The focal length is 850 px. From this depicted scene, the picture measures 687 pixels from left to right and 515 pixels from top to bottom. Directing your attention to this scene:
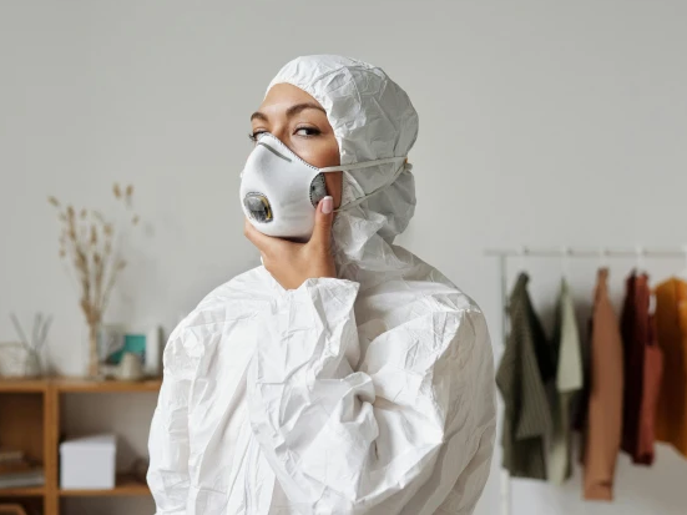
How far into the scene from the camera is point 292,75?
1.27 m

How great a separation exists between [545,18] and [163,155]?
161 centimetres

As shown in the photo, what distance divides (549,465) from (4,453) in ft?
6.54

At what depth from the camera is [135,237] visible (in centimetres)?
325

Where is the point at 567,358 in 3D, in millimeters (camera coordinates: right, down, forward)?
(798, 361, 3059)

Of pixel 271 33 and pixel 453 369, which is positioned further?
pixel 271 33

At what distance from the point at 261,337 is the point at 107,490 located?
2086 mm

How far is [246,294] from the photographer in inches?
52.5

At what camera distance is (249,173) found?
124cm

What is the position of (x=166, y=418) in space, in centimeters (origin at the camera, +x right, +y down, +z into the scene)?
(-27, 25, 128)

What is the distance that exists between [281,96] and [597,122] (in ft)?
8.22

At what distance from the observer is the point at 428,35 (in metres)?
3.40

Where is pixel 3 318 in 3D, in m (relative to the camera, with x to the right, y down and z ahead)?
(-1.30, 0.23, 3.18)

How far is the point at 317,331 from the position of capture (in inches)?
42.6

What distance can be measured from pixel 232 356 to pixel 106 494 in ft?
6.77

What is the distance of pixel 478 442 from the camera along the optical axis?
46.7 inches

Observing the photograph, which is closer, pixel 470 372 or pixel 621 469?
pixel 470 372

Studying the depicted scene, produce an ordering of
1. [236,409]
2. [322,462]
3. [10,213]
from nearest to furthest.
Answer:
1. [322,462]
2. [236,409]
3. [10,213]

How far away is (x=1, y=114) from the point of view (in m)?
3.20

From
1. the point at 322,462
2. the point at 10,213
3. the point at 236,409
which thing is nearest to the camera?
the point at 322,462

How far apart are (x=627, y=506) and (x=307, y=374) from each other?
285 centimetres

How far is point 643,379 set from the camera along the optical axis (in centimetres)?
309

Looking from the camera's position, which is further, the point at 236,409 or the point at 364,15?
the point at 364,15
